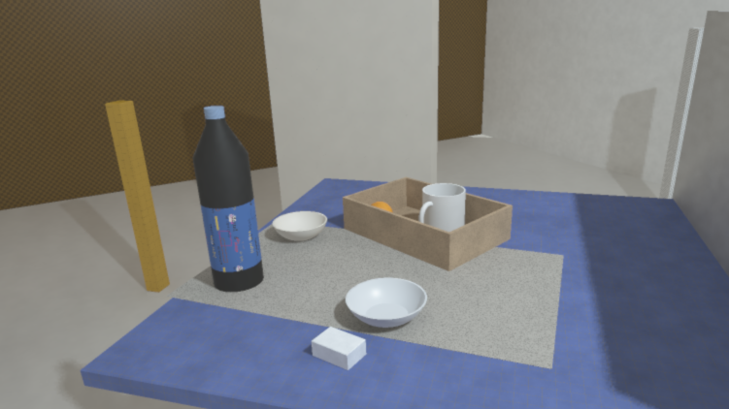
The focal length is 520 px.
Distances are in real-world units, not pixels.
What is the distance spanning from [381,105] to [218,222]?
1360 millimetres

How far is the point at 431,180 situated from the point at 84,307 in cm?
167.2

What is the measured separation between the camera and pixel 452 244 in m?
0.929

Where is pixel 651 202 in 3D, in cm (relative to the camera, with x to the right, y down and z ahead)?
(70.4, -0.6, 123.4)

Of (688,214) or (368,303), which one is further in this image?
(688,214)

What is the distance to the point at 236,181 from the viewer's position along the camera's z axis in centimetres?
84.7

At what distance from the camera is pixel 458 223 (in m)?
1.057

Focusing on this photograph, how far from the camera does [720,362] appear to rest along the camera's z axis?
66.2 centimetres

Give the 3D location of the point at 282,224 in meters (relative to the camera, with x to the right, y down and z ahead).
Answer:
(-0.178, 0.044, 1.141)

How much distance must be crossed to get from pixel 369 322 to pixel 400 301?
97 mm

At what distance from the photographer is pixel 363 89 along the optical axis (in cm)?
211.3

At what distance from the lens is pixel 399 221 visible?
3.306 feet

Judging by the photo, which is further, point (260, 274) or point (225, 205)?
point (260, 274)

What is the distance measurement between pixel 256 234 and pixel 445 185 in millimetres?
423

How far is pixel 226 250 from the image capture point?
2.879ft

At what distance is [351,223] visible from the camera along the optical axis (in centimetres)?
112.7

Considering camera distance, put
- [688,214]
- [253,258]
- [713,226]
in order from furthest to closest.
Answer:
[688,214]
[713,226]
[253,258]
